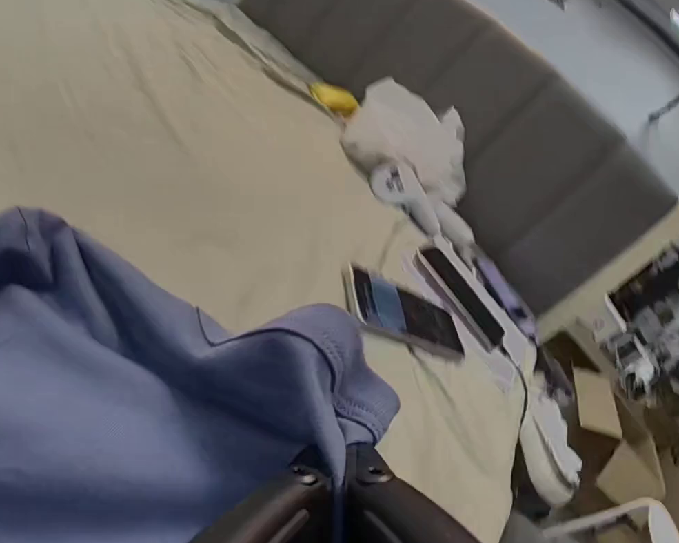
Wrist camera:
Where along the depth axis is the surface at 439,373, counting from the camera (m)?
About 0.347 m.
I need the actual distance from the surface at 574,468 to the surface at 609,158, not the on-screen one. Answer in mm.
About 930 mm.
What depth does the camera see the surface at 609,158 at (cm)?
About 55.3 cm.
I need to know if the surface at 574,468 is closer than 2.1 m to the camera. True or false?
True.
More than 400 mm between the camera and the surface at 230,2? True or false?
True.
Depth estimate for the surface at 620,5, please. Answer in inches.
About 143.0 in.
